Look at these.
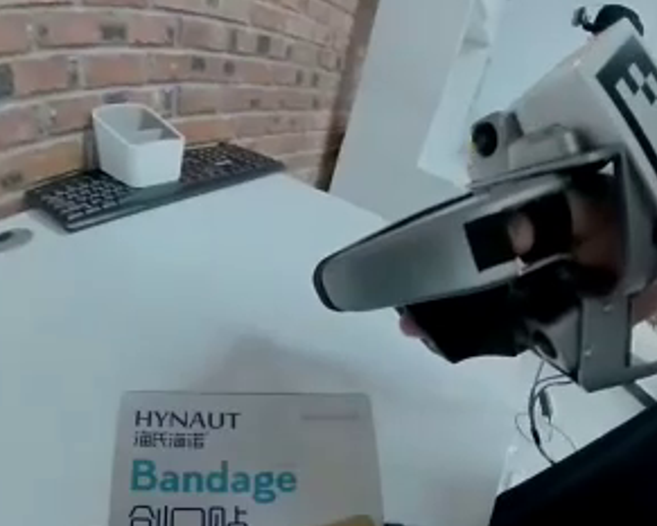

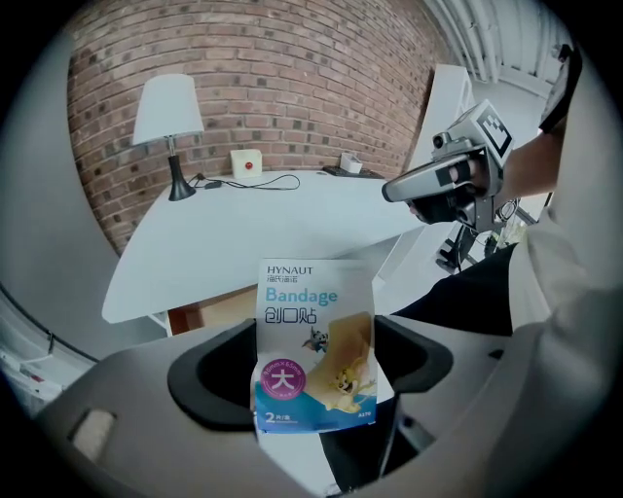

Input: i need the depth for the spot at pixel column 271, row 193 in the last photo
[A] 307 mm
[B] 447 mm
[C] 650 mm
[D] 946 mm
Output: [B]
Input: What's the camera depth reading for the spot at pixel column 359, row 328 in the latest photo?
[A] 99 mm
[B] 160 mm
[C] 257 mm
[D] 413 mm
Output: [A]
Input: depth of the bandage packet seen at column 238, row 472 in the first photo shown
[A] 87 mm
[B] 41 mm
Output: [A]
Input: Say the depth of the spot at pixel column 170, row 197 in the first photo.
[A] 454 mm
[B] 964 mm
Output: [A]
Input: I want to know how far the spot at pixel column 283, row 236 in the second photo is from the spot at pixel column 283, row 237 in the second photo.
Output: 4 mm
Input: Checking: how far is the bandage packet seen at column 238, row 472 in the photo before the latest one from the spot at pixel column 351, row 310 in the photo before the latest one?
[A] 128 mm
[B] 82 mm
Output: [B]
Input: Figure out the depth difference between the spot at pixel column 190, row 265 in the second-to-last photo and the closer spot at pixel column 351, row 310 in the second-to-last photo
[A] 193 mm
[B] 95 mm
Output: [A]
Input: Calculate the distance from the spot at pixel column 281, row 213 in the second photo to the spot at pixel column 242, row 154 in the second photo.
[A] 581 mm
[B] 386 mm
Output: [B]
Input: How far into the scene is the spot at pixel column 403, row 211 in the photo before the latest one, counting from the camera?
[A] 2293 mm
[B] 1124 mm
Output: [B]
